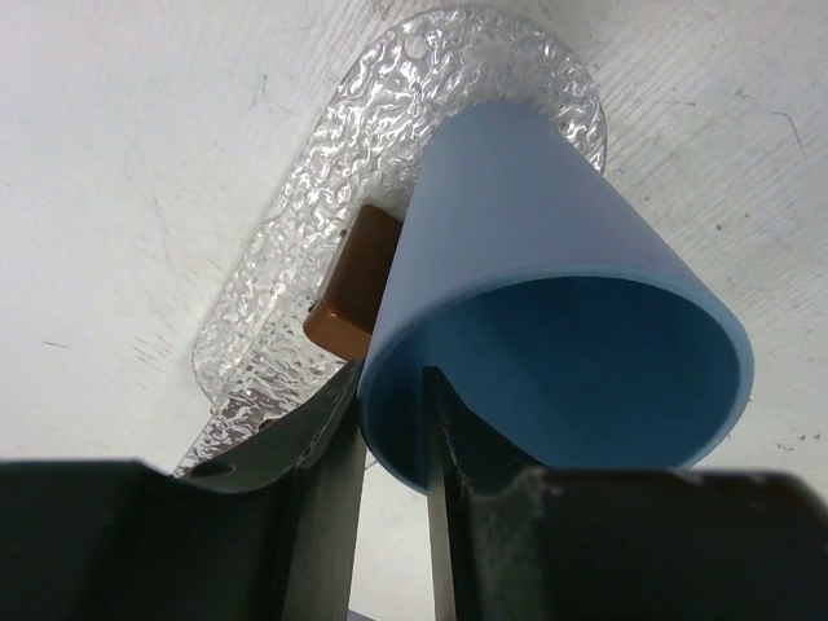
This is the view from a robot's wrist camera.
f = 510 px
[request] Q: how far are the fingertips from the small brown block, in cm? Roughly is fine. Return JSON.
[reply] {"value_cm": 5}
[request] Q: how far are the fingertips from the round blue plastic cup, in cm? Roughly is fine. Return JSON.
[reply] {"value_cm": 7}
